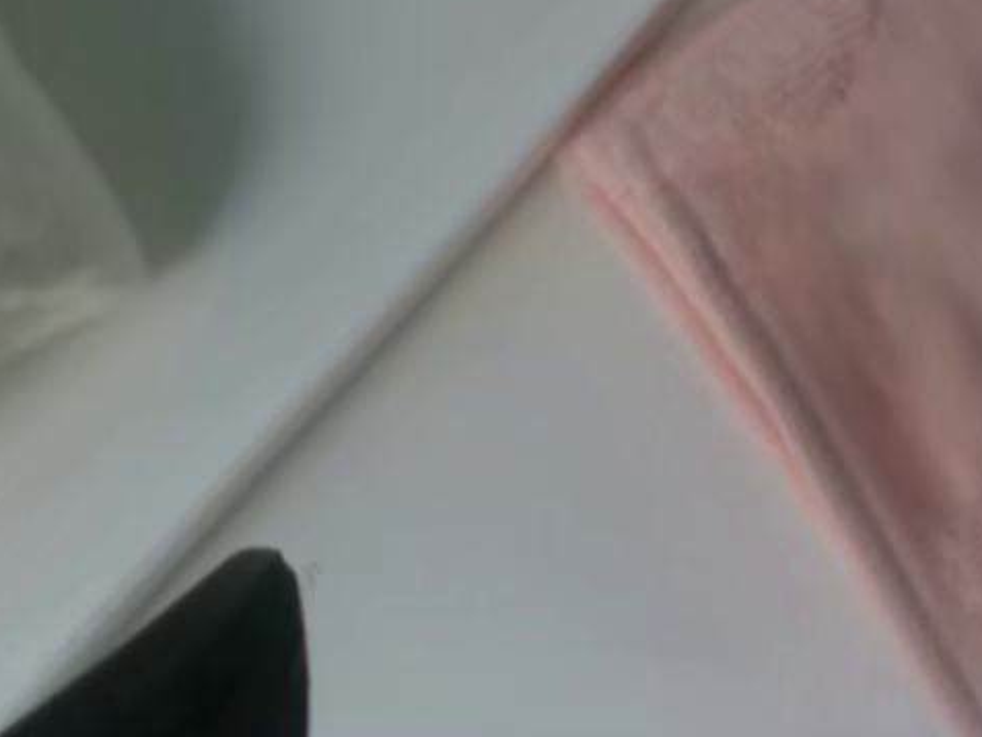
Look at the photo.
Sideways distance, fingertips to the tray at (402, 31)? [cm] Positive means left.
+5.0
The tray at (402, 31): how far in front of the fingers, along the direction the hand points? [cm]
13.0
